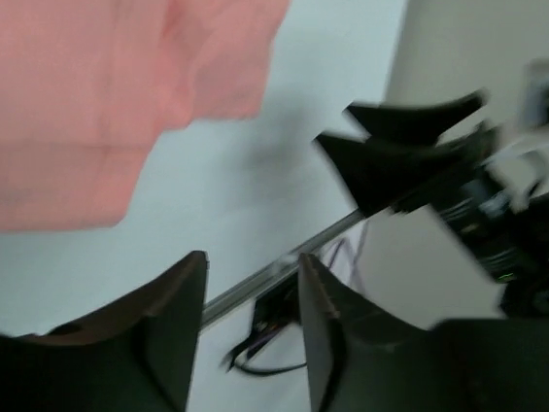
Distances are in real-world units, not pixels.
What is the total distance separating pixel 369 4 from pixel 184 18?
12.89 inches

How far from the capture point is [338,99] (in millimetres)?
525

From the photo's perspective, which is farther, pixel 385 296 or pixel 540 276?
pixel 385 296

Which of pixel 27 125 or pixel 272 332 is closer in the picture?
pixel 27 125

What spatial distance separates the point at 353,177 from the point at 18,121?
244mm

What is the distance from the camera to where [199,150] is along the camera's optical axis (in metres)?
0.335

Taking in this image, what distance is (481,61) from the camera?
612 mm

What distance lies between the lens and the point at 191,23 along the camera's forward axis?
0.922 ft

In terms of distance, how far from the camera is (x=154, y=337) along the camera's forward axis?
0.093m

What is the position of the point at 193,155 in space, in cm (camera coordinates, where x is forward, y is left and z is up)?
(33.1, 7.0, 4.3)

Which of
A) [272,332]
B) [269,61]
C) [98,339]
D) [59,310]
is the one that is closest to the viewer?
[98,339]

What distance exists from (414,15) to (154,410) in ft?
2.302

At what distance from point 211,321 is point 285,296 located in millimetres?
164

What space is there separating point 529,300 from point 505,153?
128 millimetres

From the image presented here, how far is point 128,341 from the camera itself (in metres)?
0.076

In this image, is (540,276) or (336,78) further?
(336,78)

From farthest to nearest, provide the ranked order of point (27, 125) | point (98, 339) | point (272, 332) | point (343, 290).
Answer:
point (272, 332), point (27, 125), point (343, 290), point (98, 339)

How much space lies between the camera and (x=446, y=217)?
0.330m

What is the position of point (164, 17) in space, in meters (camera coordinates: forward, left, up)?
(0.262, 0.075, 0.129)

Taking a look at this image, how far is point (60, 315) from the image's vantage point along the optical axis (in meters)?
0.271

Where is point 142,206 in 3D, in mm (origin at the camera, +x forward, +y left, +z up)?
(302, 106, 0)

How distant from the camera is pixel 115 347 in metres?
0.069

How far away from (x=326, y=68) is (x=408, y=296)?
0.547 metres
